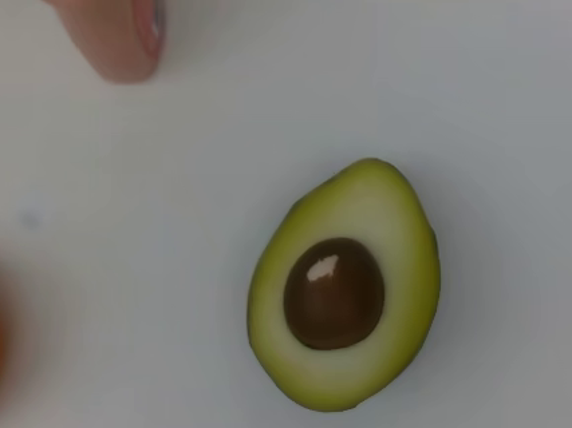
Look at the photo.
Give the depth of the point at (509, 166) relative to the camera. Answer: 12.9 inches
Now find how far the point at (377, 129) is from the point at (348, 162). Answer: 0.7 inches
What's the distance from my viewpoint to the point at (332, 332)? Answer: 10.8 inches
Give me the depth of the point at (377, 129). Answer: 13.1 inches
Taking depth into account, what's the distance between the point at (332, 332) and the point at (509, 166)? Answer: 4.2 inches
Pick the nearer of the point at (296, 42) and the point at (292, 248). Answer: the point at (292, 248)
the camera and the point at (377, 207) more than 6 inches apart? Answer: yes
